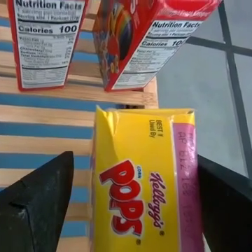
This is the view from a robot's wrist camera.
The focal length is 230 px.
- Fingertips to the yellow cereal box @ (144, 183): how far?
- About 2.6 cm.
